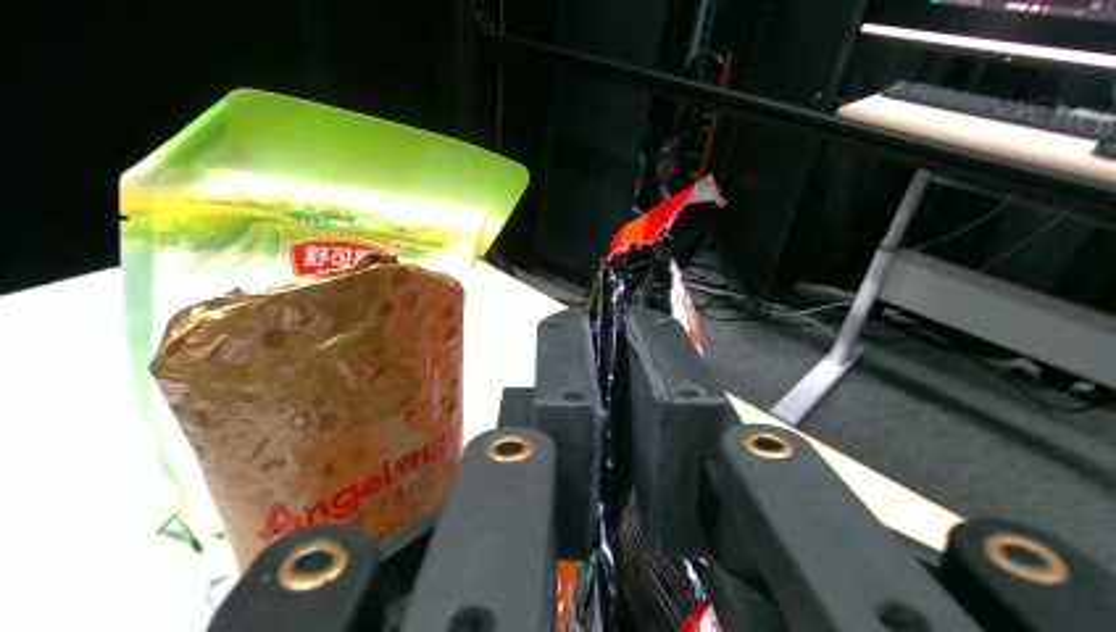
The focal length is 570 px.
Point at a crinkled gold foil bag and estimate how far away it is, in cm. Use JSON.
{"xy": [309, 372], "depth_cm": 16.5}
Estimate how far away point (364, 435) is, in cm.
18.4
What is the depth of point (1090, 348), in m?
1.273
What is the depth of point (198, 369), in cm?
15.0
